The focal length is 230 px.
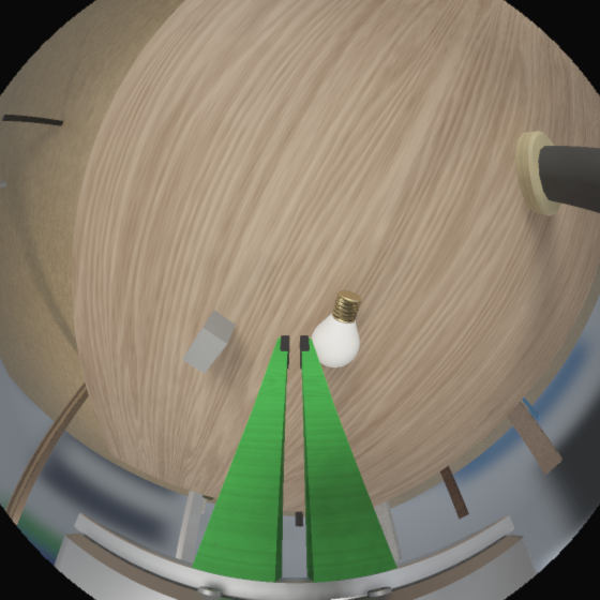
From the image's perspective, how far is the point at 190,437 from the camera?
0.800 ft

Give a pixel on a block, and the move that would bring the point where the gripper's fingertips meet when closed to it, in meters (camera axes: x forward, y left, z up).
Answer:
(209, 342), offset (0.014, 0.060, -0.005)

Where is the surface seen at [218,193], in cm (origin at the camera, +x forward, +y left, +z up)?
(13.1, 5.4, 7.0)

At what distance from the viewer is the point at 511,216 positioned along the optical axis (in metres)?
0.137

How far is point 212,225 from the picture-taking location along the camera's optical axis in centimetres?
13.9

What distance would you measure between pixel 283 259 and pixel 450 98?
19.4 cm

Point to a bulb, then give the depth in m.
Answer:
(339, 332), 0.143 m

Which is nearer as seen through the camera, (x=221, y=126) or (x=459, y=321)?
(x=221, y=126)

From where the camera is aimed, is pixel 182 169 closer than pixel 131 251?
Yes

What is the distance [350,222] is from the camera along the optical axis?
142mm

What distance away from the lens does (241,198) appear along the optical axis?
133 millimetres

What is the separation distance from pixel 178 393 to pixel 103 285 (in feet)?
0.445

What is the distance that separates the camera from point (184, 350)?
0.181 metres

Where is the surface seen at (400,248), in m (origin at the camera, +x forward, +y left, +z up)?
(0.150, -0.073, 0.038)

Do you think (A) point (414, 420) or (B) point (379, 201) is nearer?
(B) point (379, 201)

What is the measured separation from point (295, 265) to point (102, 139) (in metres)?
0.199

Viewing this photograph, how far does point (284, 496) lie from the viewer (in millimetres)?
354

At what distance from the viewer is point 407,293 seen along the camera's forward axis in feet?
0.543

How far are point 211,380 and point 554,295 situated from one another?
1.529ft
